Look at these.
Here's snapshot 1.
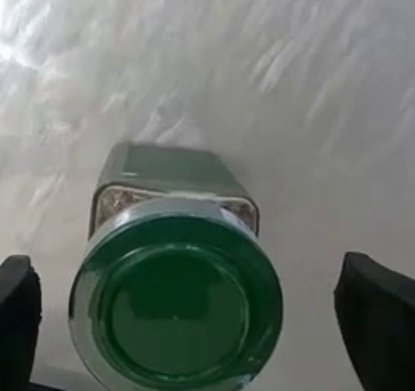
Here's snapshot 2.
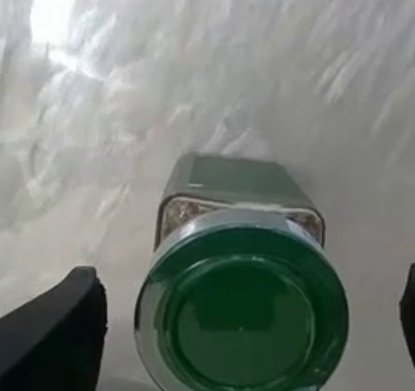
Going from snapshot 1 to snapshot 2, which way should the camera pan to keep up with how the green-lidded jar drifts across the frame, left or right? right
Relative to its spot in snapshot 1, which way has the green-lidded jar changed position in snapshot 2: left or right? right
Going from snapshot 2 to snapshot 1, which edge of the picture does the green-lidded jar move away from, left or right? right
